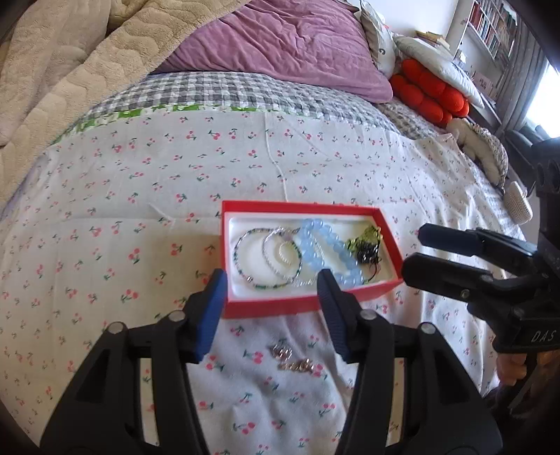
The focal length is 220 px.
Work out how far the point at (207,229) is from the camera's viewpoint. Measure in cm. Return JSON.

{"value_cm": 22.2}

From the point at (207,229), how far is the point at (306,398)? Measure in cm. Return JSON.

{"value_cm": 19.8}

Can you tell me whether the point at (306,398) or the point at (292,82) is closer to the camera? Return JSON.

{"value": "point at (306,398)"}

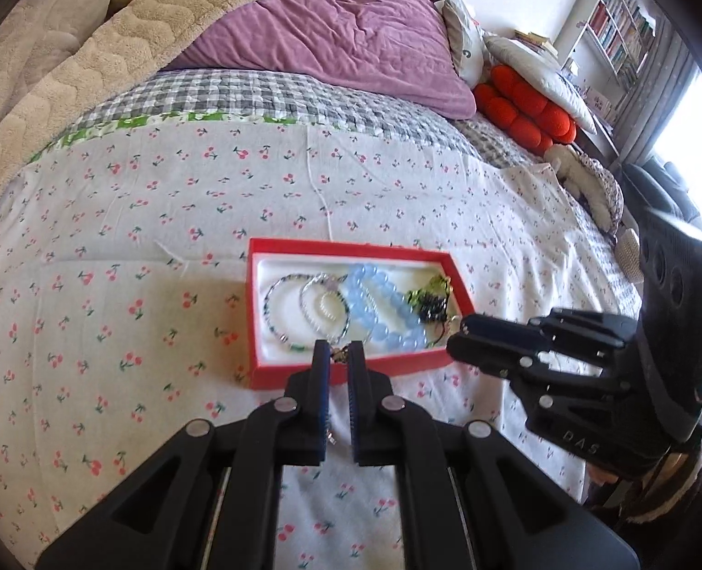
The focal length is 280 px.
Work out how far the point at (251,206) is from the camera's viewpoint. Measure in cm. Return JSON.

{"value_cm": 24.4}

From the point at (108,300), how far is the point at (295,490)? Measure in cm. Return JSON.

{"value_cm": 19.8}

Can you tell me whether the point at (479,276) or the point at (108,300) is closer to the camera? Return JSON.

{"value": "point at (108,300)"}

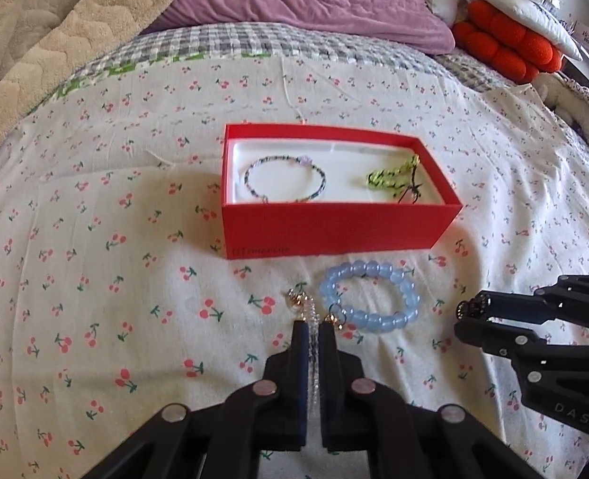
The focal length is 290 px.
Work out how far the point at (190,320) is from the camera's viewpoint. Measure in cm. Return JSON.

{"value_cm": 17.2}

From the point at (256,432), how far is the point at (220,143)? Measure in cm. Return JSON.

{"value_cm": 26.8}

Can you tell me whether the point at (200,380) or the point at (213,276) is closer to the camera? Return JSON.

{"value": "point at (200,380)"}

